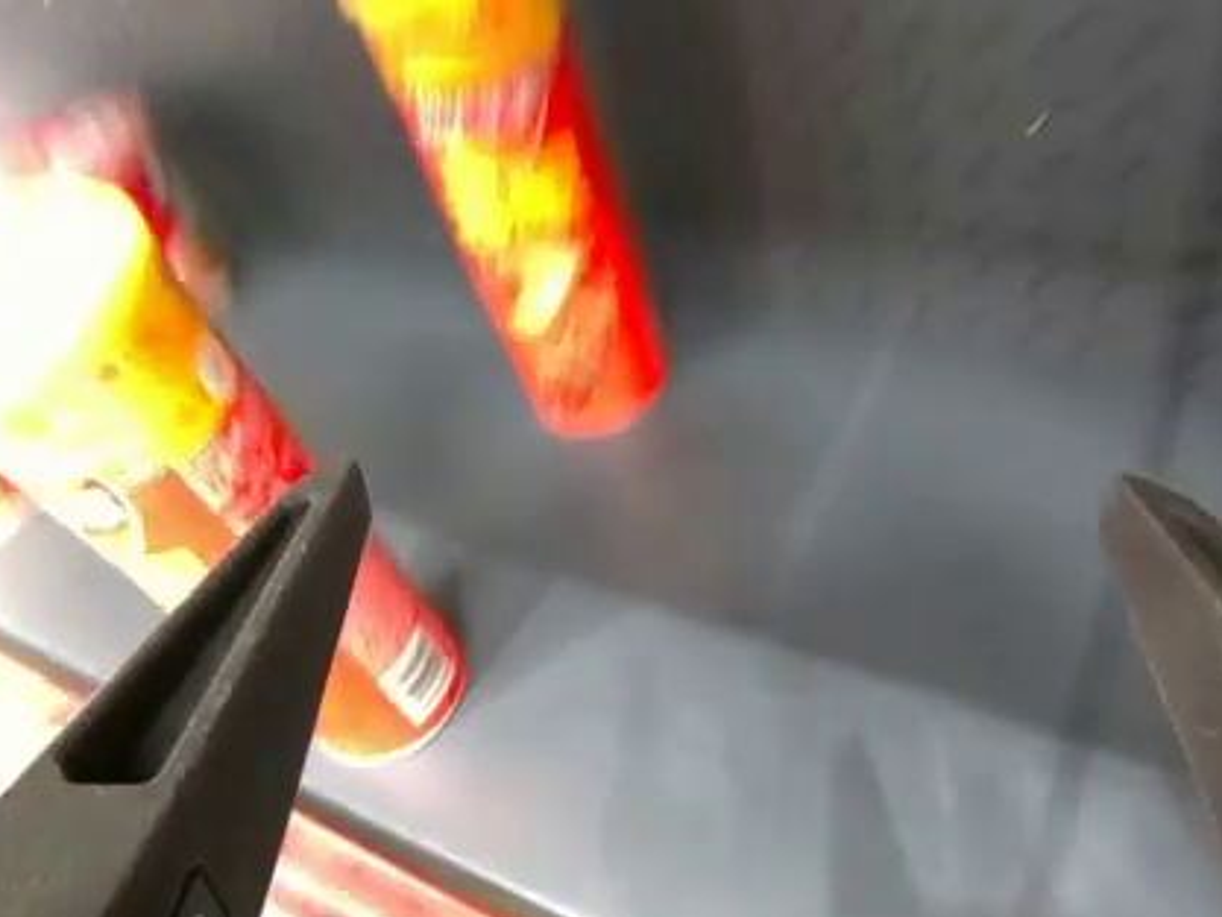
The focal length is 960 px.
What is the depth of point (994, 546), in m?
0.385
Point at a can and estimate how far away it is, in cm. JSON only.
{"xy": [479, 62], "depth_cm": 34.3}
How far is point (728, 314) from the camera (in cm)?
50.4
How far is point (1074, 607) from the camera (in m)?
0.360
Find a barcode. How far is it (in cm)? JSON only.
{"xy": [420, 672], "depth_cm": 36.5}
